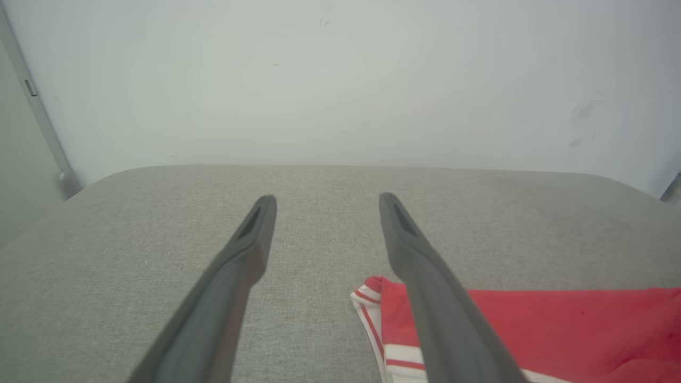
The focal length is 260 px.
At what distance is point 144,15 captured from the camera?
20.09 inches

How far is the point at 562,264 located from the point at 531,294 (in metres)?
0.080

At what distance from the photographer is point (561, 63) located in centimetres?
62.9

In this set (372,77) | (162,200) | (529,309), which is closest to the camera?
(529,309)

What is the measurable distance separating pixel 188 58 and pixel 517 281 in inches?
27.45

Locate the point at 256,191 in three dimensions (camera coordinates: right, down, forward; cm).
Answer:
(-12.6, 1.6, 39.4)

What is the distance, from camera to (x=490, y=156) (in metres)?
0.735

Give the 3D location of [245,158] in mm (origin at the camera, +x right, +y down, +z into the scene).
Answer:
(-247, -58, 675)

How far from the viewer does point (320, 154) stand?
2.244ft

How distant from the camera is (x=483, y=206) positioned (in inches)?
15.47

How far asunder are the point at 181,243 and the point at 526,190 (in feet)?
1.765

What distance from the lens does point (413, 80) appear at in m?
0.618

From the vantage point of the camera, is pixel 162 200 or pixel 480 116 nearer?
pixel 162 200

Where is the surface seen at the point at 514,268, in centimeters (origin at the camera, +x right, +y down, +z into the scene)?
(19.4, 9.8, 28.5)

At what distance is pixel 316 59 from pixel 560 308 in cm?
58.3

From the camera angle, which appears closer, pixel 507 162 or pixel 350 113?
pixel 350 113

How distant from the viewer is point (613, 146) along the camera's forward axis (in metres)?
0.763

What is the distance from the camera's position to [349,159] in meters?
0.696

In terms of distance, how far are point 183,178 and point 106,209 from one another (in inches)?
4.35

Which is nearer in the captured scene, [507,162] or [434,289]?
[434,289]

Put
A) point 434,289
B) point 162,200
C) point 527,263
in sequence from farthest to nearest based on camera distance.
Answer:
point 162,200 → point 527,263 → point 434,289

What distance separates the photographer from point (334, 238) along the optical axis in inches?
12.16

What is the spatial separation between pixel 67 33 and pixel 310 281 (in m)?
0.724
